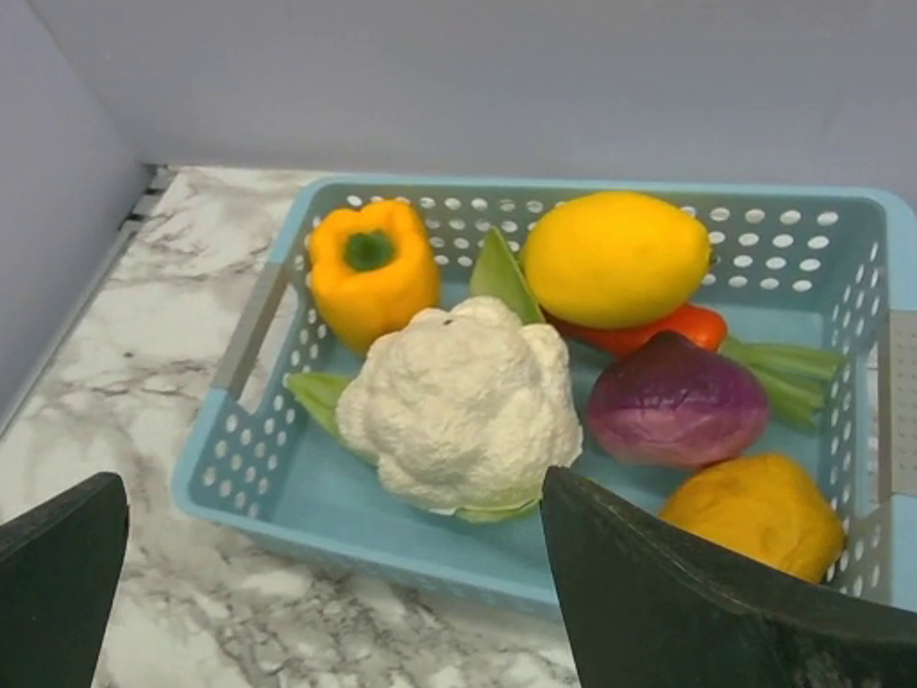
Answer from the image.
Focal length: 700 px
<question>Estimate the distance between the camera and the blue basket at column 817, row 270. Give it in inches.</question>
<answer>13.6 in.</answer>
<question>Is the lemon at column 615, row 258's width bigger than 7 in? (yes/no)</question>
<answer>No.</answer>
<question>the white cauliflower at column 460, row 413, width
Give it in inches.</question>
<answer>4.5 in.</answer>
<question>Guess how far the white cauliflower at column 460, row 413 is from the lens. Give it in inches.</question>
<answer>12.3 in.</answer>
